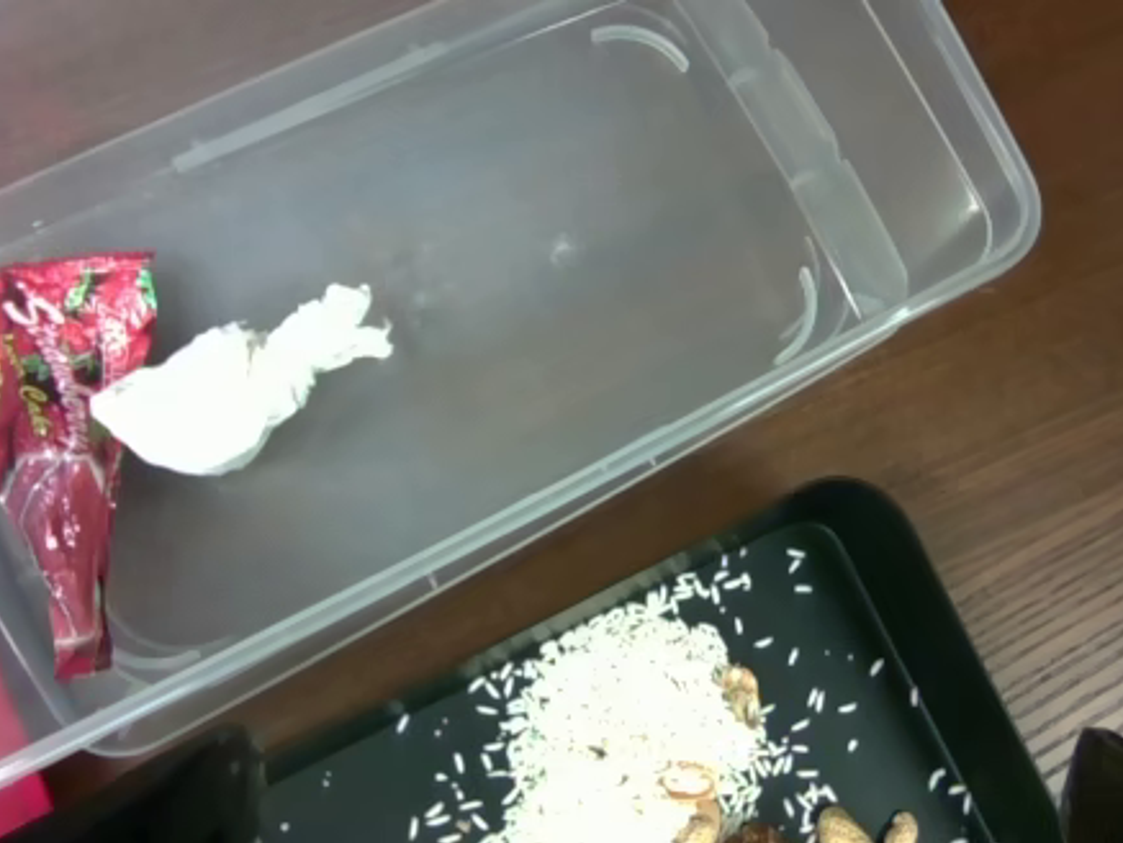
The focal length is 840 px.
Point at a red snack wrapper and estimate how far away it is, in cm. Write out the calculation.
Position in the image: (57, 422)
Opposite edges: (68, 258), (74, 675)
Apparent size = sqrt((74 - 68)^2 + (675 - 258)^2) = 417 px
Physical size: about 13.4 cm
Depth = focal length * physical size / apparent size = 840 * 13.4 / 417 = 27.0 cm
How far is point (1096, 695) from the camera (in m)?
0.298
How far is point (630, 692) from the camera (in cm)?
28.0
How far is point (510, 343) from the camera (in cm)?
29.7
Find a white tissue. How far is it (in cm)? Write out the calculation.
Position in the image: (235, 389)
Opposite edges: (132, 451), (362, 321)
Apparent size = sqrt((362 - 132)^2 + (451 - 321)^2) = 264 px
Physical size: about 7.8 cm
Depth = focal length * physical size / apparent size = 840 * 7.8 / 264 = 24.8 cm
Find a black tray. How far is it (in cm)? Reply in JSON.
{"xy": [941, 682], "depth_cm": 27.6}
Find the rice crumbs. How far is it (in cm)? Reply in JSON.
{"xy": [607, 746], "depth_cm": 27.6}
